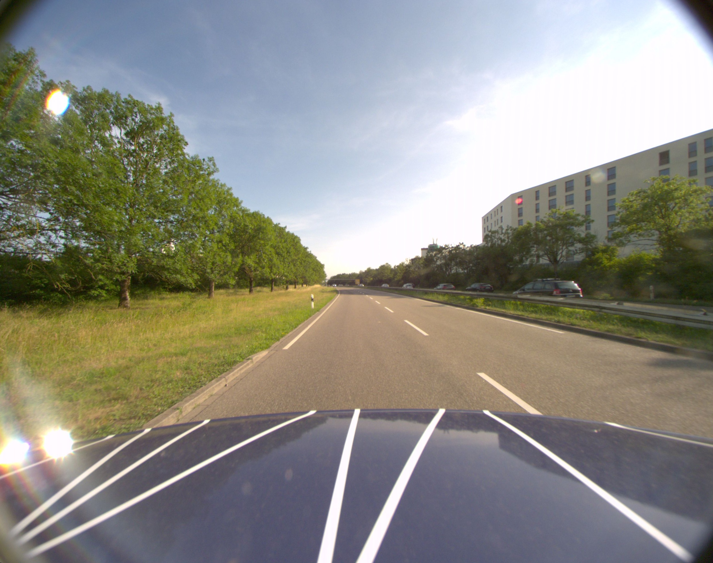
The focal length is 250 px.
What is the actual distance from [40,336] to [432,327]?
11029 millimetres

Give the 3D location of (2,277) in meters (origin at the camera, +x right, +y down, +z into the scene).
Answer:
(-23.70, -0.48, 16.68)

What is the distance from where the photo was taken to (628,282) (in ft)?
71.0

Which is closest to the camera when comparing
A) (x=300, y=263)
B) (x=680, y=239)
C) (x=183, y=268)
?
(x=183, y=268)

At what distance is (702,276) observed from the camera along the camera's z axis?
15.1m

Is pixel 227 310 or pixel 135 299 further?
pixel 135 299

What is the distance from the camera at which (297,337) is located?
8.23 m

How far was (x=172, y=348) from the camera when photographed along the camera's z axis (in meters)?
7.01

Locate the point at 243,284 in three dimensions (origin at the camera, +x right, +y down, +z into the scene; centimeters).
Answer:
(-2681, 7, 5858)

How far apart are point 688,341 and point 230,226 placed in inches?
1030

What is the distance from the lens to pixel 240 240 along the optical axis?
3126 centimetres

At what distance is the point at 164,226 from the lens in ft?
56.7

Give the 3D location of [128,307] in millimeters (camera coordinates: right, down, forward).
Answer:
(-14773, 1482, 16090)

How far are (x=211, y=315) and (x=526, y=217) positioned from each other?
2695 inches

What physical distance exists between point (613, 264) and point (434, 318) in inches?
945

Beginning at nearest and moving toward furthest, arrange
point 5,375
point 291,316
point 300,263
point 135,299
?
point 5,375
point 291,316
point 135,299
point 300,263

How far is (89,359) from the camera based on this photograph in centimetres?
605

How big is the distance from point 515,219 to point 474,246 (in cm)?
2143

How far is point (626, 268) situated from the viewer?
22205 millimetres

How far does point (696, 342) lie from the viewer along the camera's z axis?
5.61 metres

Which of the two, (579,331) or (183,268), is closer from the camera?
(579,331)

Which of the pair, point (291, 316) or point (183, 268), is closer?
point (291, 316)

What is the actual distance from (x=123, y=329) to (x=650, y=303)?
90.3ft
